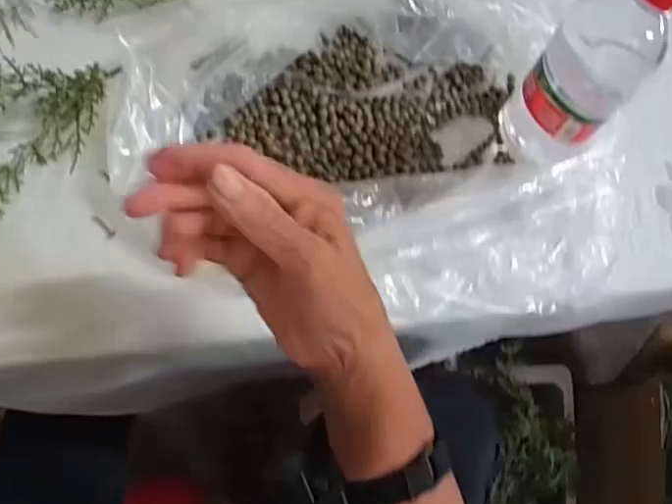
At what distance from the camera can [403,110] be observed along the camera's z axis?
45.7cm

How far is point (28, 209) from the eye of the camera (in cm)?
37.0

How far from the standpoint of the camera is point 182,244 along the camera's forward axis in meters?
0.296

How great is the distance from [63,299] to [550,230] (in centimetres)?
36.2

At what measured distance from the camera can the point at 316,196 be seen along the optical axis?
0.285 metres

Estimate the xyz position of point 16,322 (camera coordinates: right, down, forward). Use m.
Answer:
(-0.201, 0.042, 0.341)

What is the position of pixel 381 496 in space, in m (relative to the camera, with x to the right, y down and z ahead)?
(0.030, 0.129, 0.309)

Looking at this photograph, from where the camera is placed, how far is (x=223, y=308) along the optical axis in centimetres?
38.0

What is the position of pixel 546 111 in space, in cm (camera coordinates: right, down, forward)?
(15.3, -10.0, 39.9)

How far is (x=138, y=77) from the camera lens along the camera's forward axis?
38.6 centimetres

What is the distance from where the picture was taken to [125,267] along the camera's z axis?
36.8 centimetres

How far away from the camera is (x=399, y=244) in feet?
1.349

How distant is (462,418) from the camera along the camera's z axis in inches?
16.57
